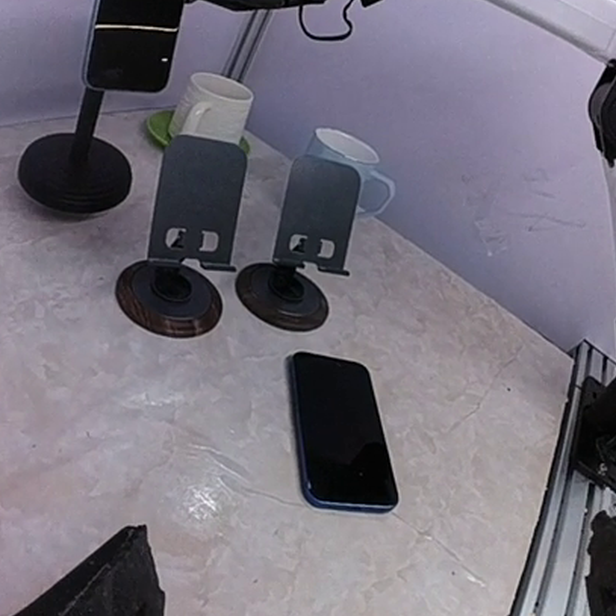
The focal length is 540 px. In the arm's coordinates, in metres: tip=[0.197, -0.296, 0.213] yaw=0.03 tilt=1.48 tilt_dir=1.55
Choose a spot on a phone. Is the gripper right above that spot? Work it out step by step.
Phone: pixel (342, 450)
Spot straight below the gripper: below the picture
Gap right in the picture ≈ 0.074 m
Gap up in the picture ≈ 0.213 m
Picture right, in the arm's axes = (cos(yaw), sin(yaw)) = (cos(0.03), sin(0.03)) = (1.000, 0.030)
Picture up, in the arm's axes = (-sin(yaw), cos(yaw)) = (-0.030, 1.000)
Move = gap right * picture right + gap up * picture up = 0.074 * (1.000, 0.030) + 0.213 * (-0.030, 1.000) = (0.068, 0.215) m
Goal = tip + move = (0.197, -0.296) + (0.068, 0.215) = (0.265, -0.081) m
Length of the move = sqrt(0.068^2 + 0.215^2) = 0.225 m
Lined up (within 0.02 m)? 0.225 >= 0.02, so no
